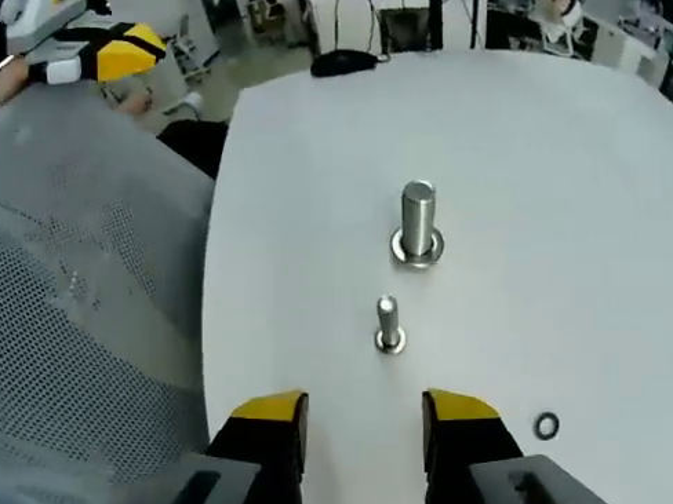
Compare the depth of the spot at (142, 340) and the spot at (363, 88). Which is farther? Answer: The spot at (363, 88)
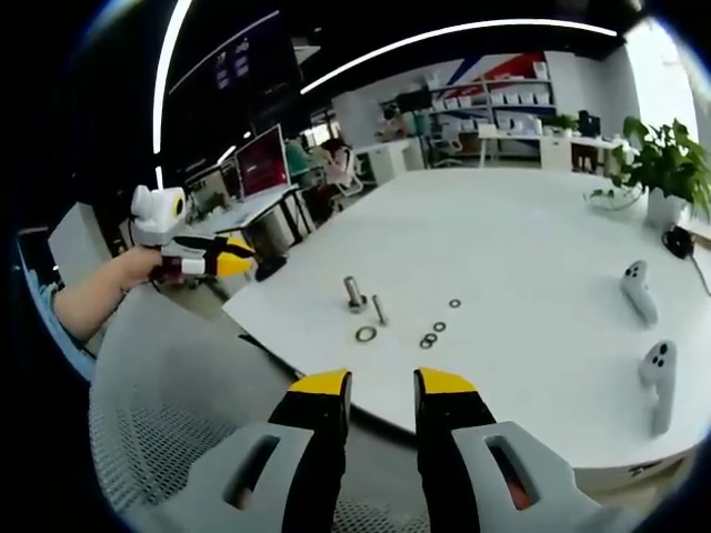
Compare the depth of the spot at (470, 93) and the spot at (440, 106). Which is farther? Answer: The spot at (440, 106)
